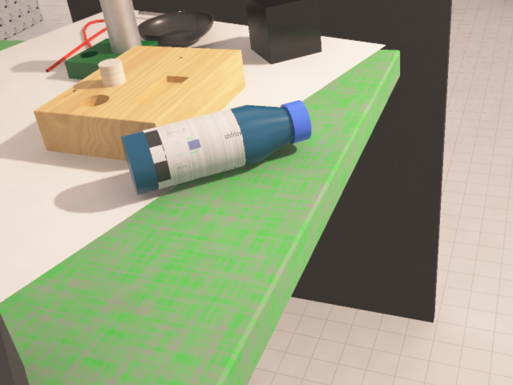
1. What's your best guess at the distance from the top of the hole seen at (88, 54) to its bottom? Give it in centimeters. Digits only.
0.6
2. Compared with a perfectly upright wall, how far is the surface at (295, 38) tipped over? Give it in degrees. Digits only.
0
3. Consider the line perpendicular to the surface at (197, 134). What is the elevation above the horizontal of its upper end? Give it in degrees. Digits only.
52
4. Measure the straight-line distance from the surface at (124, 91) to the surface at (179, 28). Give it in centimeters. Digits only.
25.8
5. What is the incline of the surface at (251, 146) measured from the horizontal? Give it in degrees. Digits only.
87
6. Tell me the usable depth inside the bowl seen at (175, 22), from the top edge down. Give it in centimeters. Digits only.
1.8
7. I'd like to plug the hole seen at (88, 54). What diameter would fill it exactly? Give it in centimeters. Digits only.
2.0
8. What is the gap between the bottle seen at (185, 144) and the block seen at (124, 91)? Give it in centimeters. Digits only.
0.5
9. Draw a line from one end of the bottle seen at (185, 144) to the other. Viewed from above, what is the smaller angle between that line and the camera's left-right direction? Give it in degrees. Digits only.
20
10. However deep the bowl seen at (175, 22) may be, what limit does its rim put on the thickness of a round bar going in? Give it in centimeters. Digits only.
8.5
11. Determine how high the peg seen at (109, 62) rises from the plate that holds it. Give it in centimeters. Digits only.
1.8
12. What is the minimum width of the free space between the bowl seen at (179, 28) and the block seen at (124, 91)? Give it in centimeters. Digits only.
6.7
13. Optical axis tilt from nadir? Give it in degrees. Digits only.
58
